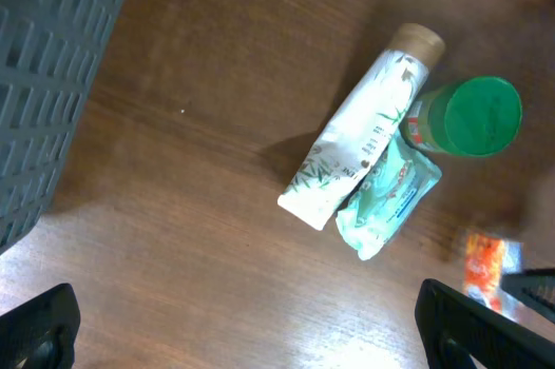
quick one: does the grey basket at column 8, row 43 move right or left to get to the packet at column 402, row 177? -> right
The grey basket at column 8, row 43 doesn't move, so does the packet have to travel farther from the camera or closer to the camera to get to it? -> closer
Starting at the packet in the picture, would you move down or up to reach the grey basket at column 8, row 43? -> up
